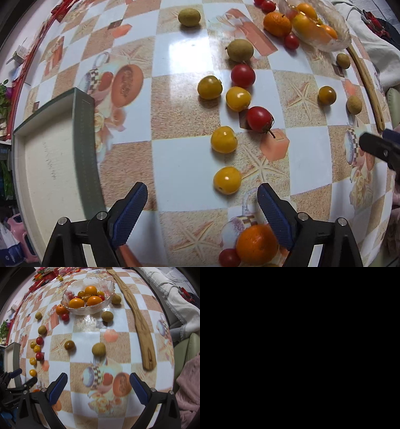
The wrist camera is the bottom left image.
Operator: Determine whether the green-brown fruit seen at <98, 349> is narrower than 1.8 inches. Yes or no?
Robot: yes
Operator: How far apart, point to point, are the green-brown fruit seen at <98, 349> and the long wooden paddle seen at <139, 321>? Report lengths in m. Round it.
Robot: 0.11 meters
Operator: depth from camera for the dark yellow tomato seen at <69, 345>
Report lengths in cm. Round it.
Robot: 14 centimeters
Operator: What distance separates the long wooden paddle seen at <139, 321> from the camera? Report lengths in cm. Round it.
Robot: 14 centimeters
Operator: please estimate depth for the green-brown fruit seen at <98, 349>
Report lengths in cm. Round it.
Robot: 13 centimeters
